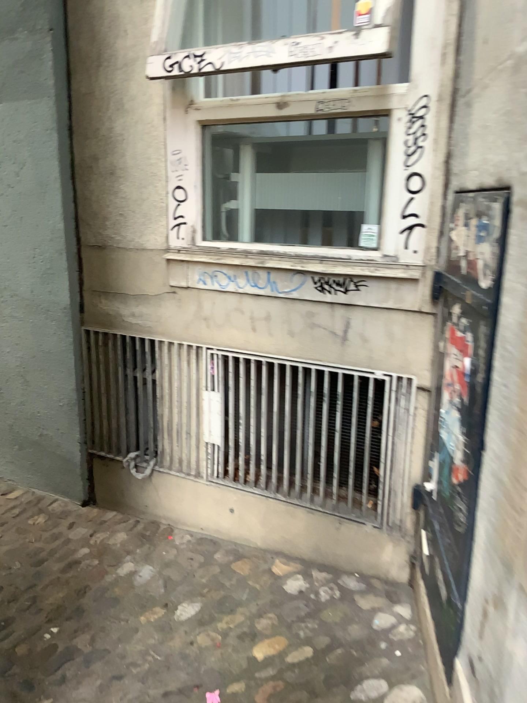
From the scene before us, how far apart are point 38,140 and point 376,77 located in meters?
1.45

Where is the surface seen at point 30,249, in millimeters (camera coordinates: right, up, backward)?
(-1084, 438, -2730)

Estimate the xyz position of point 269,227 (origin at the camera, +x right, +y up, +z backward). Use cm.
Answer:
(2, 43, -216)

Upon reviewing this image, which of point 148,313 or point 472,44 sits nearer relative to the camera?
point 472,44

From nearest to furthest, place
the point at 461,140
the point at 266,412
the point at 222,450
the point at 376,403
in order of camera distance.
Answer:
the point at 461,140 < the point at 376,403 < the point at 266,412 < the point at 222,450

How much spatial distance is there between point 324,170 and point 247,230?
0.38 m

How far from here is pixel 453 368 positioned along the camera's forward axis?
1.72m

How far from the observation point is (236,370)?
2445 mm

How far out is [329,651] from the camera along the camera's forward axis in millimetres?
1879

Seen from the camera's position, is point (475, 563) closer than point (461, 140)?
Yes

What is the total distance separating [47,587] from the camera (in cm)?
229

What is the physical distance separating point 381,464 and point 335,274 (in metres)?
0.74

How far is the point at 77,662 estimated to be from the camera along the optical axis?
1.91m

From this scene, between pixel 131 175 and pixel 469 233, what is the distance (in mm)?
1496

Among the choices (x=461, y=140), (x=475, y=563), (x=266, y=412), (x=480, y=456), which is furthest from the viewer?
(x=266, y=412)

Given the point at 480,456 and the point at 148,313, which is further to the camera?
the point at 148,313

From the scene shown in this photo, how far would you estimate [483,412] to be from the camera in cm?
133

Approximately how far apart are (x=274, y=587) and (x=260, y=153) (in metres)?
1.64

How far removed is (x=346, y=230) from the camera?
206 centimetres

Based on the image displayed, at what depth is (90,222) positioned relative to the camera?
2537 millimetres

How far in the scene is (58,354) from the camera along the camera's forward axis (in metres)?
2.80

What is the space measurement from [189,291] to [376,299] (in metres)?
0.79

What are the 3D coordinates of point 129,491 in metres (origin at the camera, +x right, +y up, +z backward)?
(-0.63, -0.70, -2.76)
